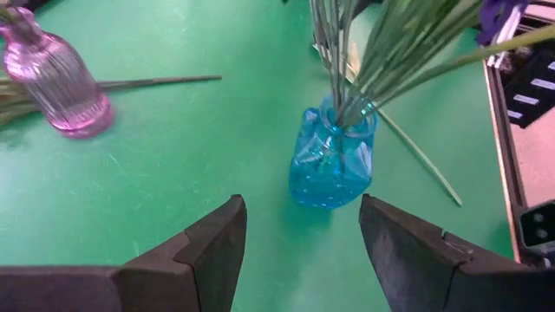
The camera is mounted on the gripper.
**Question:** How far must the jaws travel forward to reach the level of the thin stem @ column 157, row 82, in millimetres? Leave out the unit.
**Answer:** 296

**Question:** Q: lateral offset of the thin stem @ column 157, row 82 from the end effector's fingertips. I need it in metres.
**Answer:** left by 0.18

